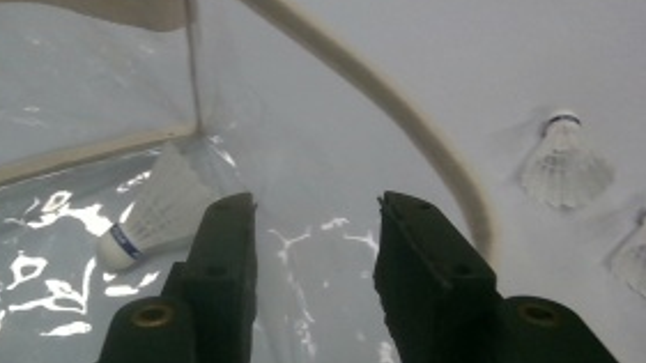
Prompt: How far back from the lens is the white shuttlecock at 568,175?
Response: About 40.4 cm.

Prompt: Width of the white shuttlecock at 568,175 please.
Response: About 5.8 cm.

